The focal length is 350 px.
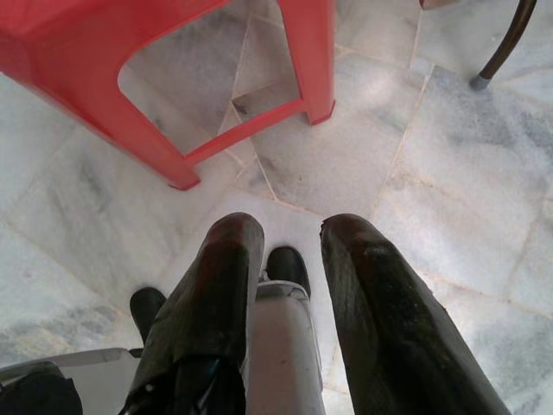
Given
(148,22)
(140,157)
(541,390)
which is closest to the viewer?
(148,22)

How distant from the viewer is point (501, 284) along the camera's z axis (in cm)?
62.7

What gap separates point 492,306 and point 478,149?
289 mm

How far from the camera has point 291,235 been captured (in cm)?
64.9

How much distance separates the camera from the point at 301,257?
647 mm

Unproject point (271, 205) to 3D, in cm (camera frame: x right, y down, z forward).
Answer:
(-0.1, 0.6, 65.3)

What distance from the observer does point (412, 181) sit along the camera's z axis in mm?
642

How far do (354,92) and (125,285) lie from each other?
0.568 meters

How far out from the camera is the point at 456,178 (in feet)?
2.095

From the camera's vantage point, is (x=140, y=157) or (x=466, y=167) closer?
(x=140, y=157)

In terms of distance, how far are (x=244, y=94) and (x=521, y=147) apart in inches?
20.72

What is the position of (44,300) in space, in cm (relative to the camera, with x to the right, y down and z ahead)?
(-44.2, 19.1, 67.6)

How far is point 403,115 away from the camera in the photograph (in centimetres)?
64.7

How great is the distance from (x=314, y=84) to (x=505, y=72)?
1.353ft

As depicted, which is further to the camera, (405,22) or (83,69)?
(405,22)

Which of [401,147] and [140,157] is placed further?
[401,147]

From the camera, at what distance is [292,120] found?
0.656 metres

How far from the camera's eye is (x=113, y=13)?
0.733ft

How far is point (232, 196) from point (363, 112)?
0.956 ft

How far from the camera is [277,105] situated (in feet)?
2.162

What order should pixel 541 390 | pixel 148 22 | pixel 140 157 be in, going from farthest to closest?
pixel 541 390
pixel 140 157
pixel 148 22

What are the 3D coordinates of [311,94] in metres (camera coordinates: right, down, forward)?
(0.058, -0.157, 0.509)

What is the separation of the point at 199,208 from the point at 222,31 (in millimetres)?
344
